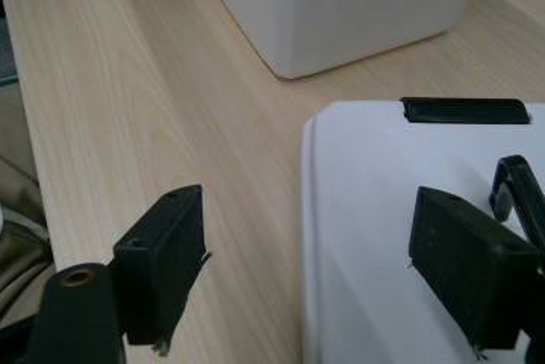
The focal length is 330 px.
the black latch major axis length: 7 cm
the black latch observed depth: 18 cm
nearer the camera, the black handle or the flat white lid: the black handle
